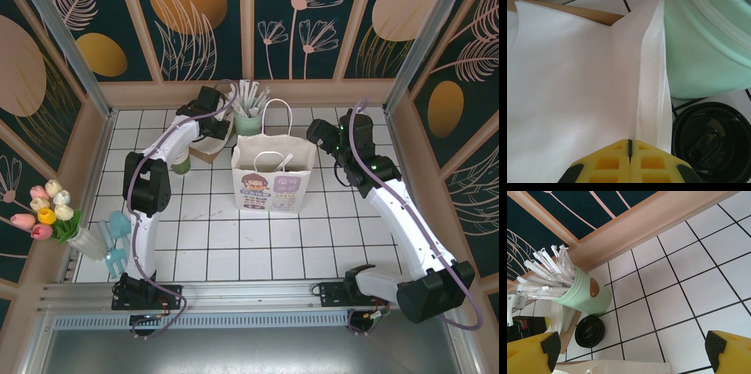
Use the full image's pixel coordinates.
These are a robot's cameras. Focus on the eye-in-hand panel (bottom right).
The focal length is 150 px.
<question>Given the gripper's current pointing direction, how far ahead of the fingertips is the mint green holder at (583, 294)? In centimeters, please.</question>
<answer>Around 26.4 cm forward.</answer>
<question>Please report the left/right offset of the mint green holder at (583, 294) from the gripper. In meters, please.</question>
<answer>It's 0.119 m to the left.</answer>
